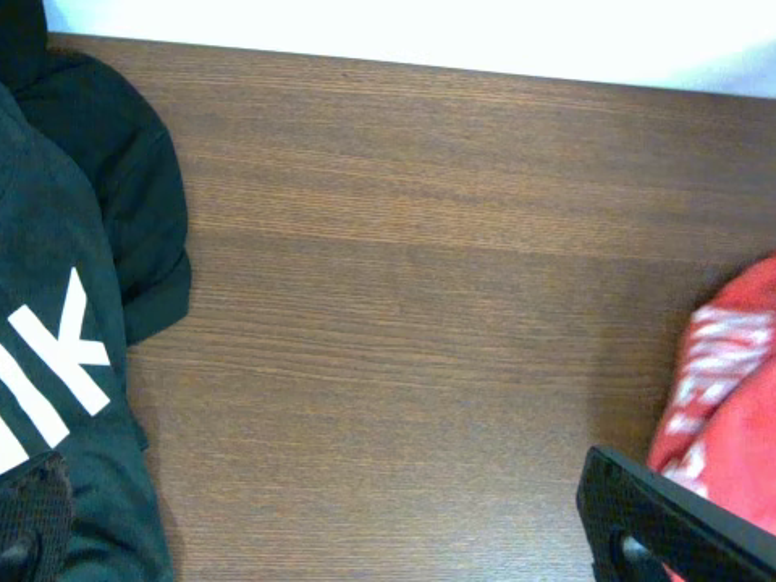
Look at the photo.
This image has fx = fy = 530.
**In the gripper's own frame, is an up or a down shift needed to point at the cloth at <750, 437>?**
The gripper should go down.

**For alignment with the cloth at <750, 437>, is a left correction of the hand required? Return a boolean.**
False

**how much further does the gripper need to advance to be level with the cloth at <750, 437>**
Around 194 mm forward.

